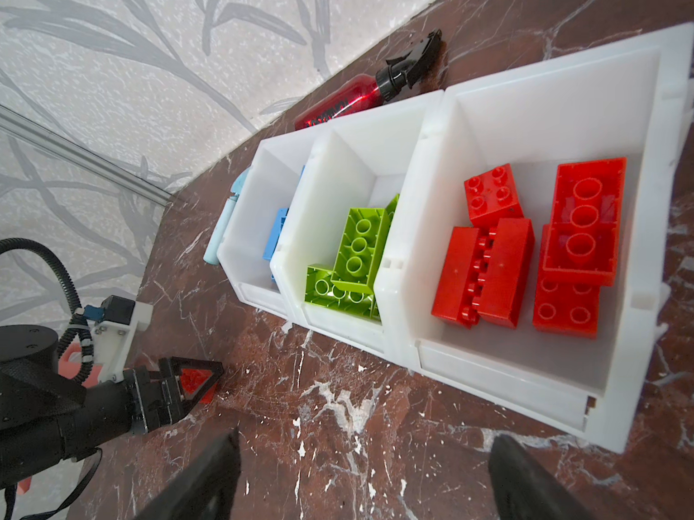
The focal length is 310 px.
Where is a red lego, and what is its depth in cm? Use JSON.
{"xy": [490, 189], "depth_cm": 20.9}
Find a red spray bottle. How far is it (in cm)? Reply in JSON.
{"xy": [366, 91], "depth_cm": 34.7}
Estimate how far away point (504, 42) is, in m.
0.30
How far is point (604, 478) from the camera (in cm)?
16.3
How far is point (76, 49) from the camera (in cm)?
51.3
